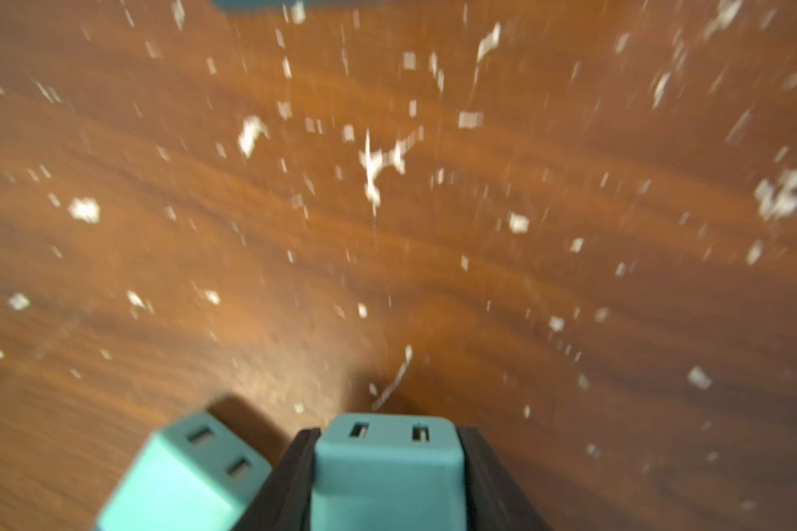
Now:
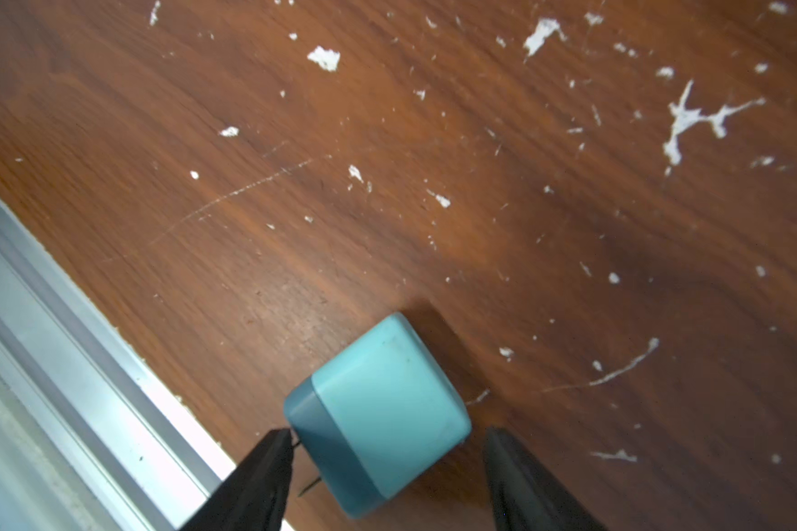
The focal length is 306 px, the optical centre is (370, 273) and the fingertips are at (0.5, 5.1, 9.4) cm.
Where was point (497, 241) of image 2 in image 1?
[265, 315]
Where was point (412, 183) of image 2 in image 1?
[184, 292]
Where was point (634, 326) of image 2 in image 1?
[390, 345]
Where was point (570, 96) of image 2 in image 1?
[285, 177]
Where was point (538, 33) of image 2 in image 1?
[248, 136]
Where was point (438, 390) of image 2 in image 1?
[203, 485]
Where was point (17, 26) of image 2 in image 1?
out of view
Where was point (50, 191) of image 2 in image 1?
out of view
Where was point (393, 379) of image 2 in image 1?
[163, 491]
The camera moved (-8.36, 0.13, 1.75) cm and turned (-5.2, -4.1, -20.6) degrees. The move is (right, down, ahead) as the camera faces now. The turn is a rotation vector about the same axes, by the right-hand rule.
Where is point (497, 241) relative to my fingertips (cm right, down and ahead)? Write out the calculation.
Match in image 1: (265, 315)
Lens distortion: small
Without the rotation = (265, 315) rotated by (5.2, 4.1, 20.6) degrees = (286, 252)
Parallax in x = 286 - 497 = -211 px
Pixels from centre = 286 - 370 = -84 px
Depth = (focal length * move right - pixels from centre * move ahead) / parallax = (306 * (-8.36) - (-84) * 1.75) / (-211) = (-2558.16 - (-147)) / (-211) = -2411.16 / (-211) = 11.4 cm
Right of the camera = (x - centre x) * depth / focal length = (497 - 370) * 11.4 / 306 = 4.7 cm
Down from the camera = (y - centre y) * depth / focal length = (241 - 273) * 11.4 / 306 = -1.2 cm
From the fingertips = (right, down, depth) - fingertips = (4.7, -1.2, 11.4) - (0.5, 5.1, 9.4) = (4.2, -6.3, 2.0) cm
Between the fingers? no
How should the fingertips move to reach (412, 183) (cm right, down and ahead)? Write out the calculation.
Match in image 1: (184, 292)
Lens distortion: small
Without the rotation = (184, 292) rotated by (5.2, 4.1, 20.6) degrees = (221, 204)
Parallax in x = 221 - 412 = -191 px
Pixels from centre = 221 - 370 = -149 px
Depth = (focal length * move right - pixels from centre * move ahead) / parallax = (306 * (-8.36) - (-149) * 1.75) / (-191) = (-2558.16 - (-260.75)) / (-191) = -2297.41 / (-191) = 12.0 cm
Right of the camera: about 1.6 cm
Down from the camera: about -3.3 cm
From the fingertips = (right, down, depth) - fingertips = (1.6, -3.3, 12.0) - (0.5, 5.1, 9.4) = (1.1, -8.4, 2.6) cm
Between the fingers? no
